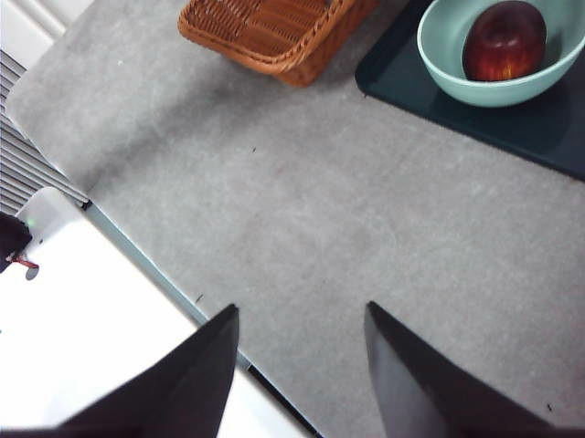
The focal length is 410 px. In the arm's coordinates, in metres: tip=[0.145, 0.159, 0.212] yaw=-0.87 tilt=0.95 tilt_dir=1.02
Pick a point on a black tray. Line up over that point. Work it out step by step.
Black tray: pixel (541, 130)
Going straight down, the gripper lands at: (413, 392)
Error right in the picture ≈ 0.122 m
Error up in the picture ≈ 0.182 m
Picture right, in the arm's axes = (cos(yaw), sin(yaw)) = (cos(-0.87), sin(-0.87)) = (0.645, -0.764)
Picture up, in the arm's axes = (-sin(yaw), cos(yaw)) = (0.764, 0.645)
Move = error right · picture right + error up · picture up = 0.122 · (0.645, -0.764) + 0.182 · (0.764, 0.645) = (0.218, 0.024) m
Target = tip + move = (0.145, 0.159) + (0.218, 0.024) = (0.363, 0.183) m
Length of the move = √(0.218² + 0.024²) = 0.219 m
Lined up to begin with (within 0.02 m)? 0.219 ≥ 0.02, so no
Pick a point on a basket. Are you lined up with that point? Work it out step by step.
Basket: pixel (289, 54)
Going straight down, the gripper lands at: (413, 392)
Error right in the picture ≈ -0.059 m
Error up in the picture ≈ 0.272 m
Picture right, in the arm's axes = (cos(yaw), sin(yaw)) = (cos(-0.87), sin(-0.87)) = (0.645, -0.764)
Picture up, in the arm's axes = (-sin(yaw), cos(yaw)) = (0.764, 0.645)
Move = error right · picture right + error up · picture up = -0.059 · (0.645, -0.764) + 0.272 · (0.764, 0.645) = (0.170, 0.221) m
Target = tip + move = (0.145, 0.159) + (0.170, 0.221) = (0.315, 0.380) m
Length of the move = √(0.170² + 0.221²) = 0.279 m
Lined up (within 0.02 m)? 0.279 ≥ 0.02, so no
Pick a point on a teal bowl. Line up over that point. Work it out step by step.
Teal bowl: pixel (445, 23)
Going straight down, the gripper lands at: (413, 392)
Error right in the picture ≈ 0.072 m
Error up in the picture ≈ 0.282 m
Picture right, in the arm's axes = (cos(yaw), sin(yaw)) = (cos(-0.87), sin(-0.87)) = (0.645, -0.764)
Picture up, in the arm's axes = (-sin(yaw), cos(yaw)) = (0.764, 0.645)
Move = error right · picture right + error up · picture up = 0.072 · (0.645, -0.764) + 0.282 · (0.764, 0.645) = (0.262, 0.127) m
Target = tip + move = (0.145, 0.159) + (0.262, 0.127) = (0.407, 0.286) m
Length of the move = √(0.262² + 0.127²) = 0.291 m
Lined up to begin with (within 0.02 m)? 0.291 ≥ 0.02, so no
